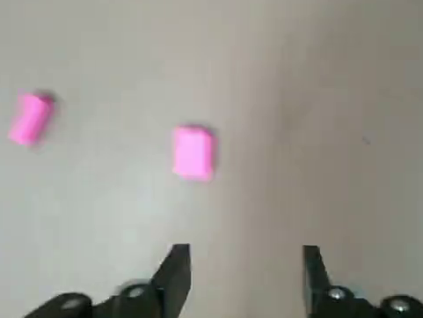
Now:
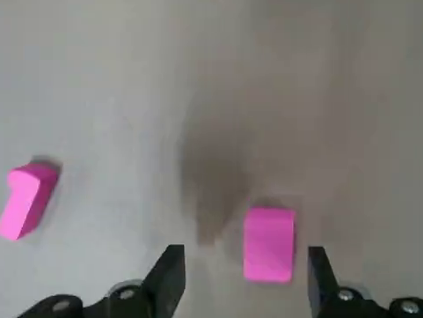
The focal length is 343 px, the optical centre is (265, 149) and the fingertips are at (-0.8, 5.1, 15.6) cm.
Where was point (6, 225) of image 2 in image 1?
[16, 133]
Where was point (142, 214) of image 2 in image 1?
[114, 134]
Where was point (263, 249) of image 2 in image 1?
[189, 156]
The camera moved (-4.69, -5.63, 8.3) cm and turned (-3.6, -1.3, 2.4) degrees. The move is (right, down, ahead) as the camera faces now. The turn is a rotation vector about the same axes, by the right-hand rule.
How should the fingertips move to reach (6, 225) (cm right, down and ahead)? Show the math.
In image 1: (16, 133)
Lens distortion: small
With the camera's turn undone = (16, 133) rotated by (3.6, 1.3, -2.4) degrees = (26, 122)
Disparity in y = 122 − 225 = -103 px
Pixels from centre = 122 − 149 = -27 px
Depth = (focal length × move down − pixels from centre × move ahead) ÷ disparity = (343 × (-5.63) − (-27) × 8.3) ÷ (-103) = (-1931.09 − (-224.1)) ÷ (-103) = -1706.99 ÷ (-103) = 16.6 cm
Right of the camera ≈ -12.7 cm
Down from the camera ≈ 3.8 cm
From the fingertips = (right, down, depth) − fingertips = (-12.7, 3.8, 16.6) − (-0.8, 5.1, 15.6) = (-11.9, -1.3, 1.0) cm
Would the fingertips close on that exact spot? no
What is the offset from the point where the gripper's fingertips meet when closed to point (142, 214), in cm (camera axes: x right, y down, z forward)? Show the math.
In image 1: (114, 134)
Lens distortion: small
With the camera's turn undone = (114, 134) rotated by (3.6, 1.3, -2.4) degrees = (122, 119)
Disparity in y = 119 − 214 = -95 px
Pixels from centre = 119 − 149 = -30 px
Depth = (focal length × move down − pixels from centre × move ahead) ÷ disparity = (343 × (-5.63) − (-30) × 8.3) ÷ (-95) = (-1931.09 − (-249)) ÷ (-95) = -1682.09 ÷ (-95) = 17.7 cm
Right of the camera = (x − centre x) × depth ÷ focal length = (142 − 265) × 17.7 ÷ 343 = -6.3 cm
Down from the camera = (y − centre y) × depth ÷ focal length = (214 − 149) × 17.7 ÷ 343 = 3.4 cm
From the fingertips = (right, down, depth) − fingertips = (-6.3, 3.4, 17.7) − (-0.8, 5.1, 15.6) = (-5.5, -1.7, 2.1) cm
Would the fingertips close on that exact spot? no
